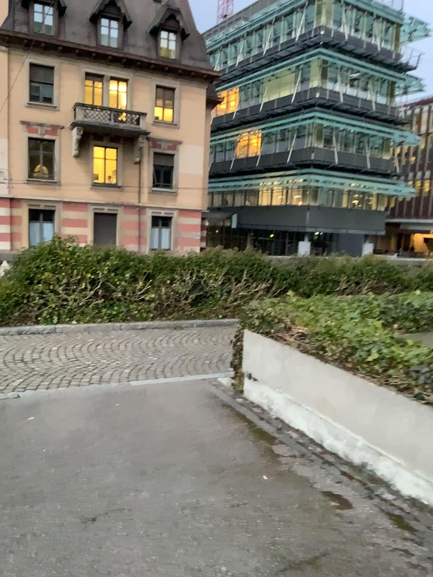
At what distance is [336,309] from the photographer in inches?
167

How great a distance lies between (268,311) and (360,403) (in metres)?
1.40

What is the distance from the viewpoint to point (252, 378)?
4512 mm

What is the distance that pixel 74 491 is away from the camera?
286 cm

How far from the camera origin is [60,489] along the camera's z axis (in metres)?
2.88

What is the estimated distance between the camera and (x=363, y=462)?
3.25 m

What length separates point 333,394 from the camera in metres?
3.47

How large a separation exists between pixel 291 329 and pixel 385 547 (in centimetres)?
190

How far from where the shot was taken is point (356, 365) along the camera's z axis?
336cm

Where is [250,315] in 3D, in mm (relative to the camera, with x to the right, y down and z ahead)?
(328, 316, 4527)

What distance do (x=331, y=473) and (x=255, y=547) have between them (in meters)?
1.02

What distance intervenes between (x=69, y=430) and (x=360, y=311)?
2624mm

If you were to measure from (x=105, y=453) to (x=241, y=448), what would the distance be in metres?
0.98

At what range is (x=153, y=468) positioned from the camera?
318 cm

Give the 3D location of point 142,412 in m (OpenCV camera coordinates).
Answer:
(-0.64, 1.14, 4.19)

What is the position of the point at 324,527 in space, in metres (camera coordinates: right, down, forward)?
(0.59, 1.32, 2.58)

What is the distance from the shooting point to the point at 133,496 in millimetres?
2832
